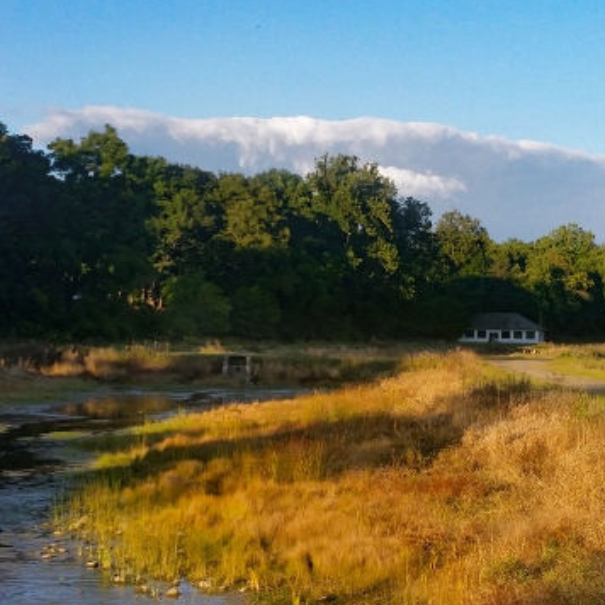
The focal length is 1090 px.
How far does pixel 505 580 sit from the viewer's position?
1136 cm

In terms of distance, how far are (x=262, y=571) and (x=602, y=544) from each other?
4399mm

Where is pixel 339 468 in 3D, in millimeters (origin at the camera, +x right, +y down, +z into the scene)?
(679, 3085, 20293)

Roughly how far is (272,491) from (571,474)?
5357mm

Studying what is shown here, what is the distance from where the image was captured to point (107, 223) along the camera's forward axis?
3025 inches

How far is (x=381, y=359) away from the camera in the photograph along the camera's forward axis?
5906cm

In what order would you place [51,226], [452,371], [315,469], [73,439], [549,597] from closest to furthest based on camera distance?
[549,597]
[315,469]
[73,439]
[452,371]
[51,226]

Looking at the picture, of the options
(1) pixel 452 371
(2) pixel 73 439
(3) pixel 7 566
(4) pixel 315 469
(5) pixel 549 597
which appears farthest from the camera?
(1) pixel 452 371

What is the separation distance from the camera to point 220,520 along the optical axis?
1642cm

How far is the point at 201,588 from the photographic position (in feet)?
43.9

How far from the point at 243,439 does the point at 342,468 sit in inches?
207

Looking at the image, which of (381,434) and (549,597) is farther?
(381,434)

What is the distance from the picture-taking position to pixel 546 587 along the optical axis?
10.5 meters

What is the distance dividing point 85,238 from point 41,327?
9558mm

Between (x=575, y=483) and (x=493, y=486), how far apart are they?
2.81 m

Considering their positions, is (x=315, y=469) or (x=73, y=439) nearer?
(x=315, y=469)

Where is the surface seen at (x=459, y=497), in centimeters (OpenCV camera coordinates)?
(237, 294, 1647)

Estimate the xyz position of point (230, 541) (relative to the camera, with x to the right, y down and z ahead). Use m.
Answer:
(-1.01, 3.33, 15.17)

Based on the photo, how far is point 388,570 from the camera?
1308 cm

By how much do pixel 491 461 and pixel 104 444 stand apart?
12303 mm

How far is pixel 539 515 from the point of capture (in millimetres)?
13301

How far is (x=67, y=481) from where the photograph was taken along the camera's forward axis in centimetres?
2171

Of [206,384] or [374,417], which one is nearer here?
[374,417]
